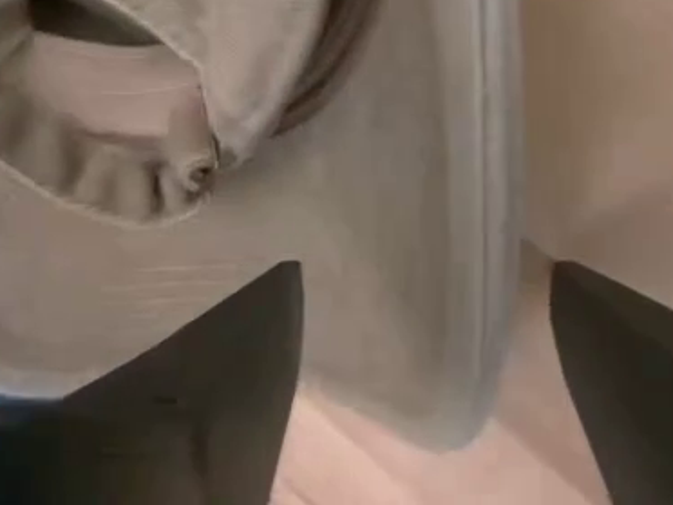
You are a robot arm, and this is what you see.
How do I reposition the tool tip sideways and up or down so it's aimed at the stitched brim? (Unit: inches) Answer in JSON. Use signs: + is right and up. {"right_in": -3.9, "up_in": -0.8}
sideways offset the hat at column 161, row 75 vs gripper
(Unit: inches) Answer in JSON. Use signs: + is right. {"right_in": -2.2}
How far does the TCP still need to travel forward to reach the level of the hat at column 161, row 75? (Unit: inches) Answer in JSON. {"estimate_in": 1.2}
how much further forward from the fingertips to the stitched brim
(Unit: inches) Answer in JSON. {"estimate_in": 1.3}
